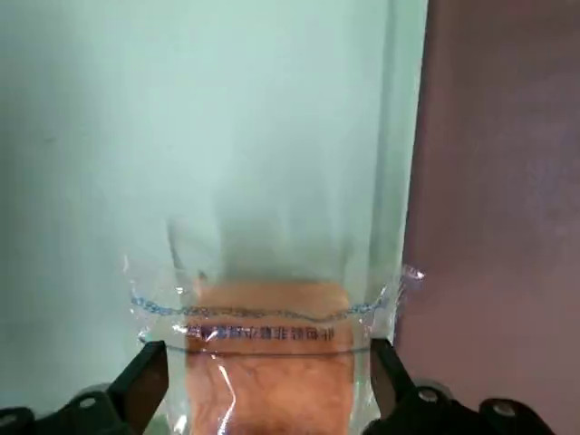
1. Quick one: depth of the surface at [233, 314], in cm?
~16.0 cm
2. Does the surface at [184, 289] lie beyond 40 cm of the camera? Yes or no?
no
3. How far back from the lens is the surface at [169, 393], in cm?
~18.0 cm
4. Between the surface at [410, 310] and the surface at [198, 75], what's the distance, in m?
~0.158 m
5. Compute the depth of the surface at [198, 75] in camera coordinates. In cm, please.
~15.4 cm
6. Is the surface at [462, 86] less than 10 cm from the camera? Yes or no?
no
